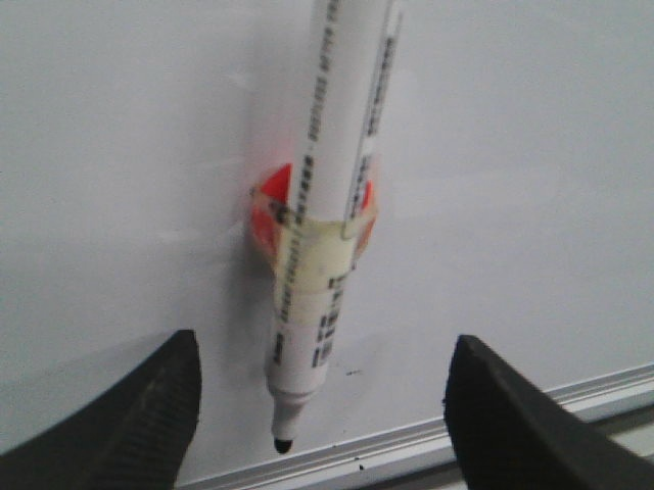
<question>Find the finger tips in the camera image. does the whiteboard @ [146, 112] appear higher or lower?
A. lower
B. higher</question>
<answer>B.</answer>
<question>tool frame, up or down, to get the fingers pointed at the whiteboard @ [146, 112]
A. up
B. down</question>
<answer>A.</answer>
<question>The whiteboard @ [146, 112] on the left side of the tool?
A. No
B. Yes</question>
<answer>B.</answer>
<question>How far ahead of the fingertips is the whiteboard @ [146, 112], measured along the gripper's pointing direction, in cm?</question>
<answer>0.6 centimeters</answer>
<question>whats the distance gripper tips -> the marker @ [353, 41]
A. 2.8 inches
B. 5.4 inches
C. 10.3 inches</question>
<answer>A.</answer>
